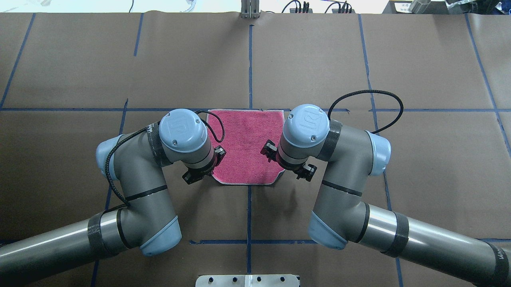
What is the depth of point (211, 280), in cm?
70.8
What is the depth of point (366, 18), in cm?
103.1
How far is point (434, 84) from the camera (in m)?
0.94
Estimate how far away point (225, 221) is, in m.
0.77
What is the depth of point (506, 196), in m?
0.81
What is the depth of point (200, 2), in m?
1.20
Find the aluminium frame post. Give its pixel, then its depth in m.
(250, 8), 0.991 m
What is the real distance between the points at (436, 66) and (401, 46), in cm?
13.4
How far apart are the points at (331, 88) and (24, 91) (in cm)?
100.0
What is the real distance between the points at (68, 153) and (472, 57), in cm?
137.0
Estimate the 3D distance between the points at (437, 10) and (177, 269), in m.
1.29
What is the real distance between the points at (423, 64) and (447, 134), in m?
0.26
